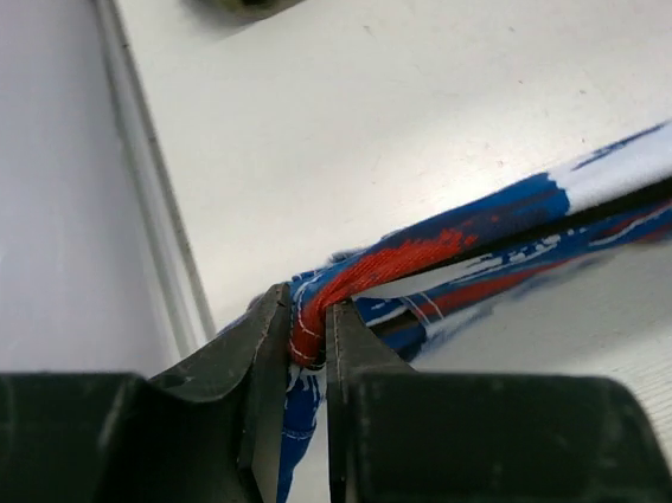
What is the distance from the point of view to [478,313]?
1.068ft

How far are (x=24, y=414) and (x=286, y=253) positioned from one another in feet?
1.093

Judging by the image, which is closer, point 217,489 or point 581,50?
point 217,489

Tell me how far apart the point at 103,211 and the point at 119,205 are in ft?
0.084

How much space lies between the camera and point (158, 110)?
16.61 inches

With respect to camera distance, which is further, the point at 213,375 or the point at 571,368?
the point at 571,368

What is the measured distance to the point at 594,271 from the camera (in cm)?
32.2

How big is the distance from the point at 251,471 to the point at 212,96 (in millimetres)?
392

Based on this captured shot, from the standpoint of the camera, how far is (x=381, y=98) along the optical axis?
38.6 cm

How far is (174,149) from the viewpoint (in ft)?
1.339

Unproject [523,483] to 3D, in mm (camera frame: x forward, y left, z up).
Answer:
(30, -12, -15)

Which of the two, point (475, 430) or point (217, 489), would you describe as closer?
point (475, 430)

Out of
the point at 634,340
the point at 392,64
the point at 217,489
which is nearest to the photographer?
the point at 217,489

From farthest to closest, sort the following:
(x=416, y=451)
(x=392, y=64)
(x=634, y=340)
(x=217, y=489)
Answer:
(x=392, y=64)
(x=634, y=340)
(x=217, y=489)
(x=416, y=451)

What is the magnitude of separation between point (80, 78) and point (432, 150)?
0.317 metres

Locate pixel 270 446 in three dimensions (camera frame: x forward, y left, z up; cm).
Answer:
(10.2, 1.4, -4.3)

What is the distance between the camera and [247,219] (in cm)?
37.8

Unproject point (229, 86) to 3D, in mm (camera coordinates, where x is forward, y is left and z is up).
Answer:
(415, 96, 148)

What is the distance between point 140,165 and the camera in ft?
1.344

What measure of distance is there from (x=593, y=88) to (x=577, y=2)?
0.080 metres

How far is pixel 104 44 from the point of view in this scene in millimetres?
457

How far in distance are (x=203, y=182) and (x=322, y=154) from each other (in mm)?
106

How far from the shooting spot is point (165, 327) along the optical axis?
14.33 inches
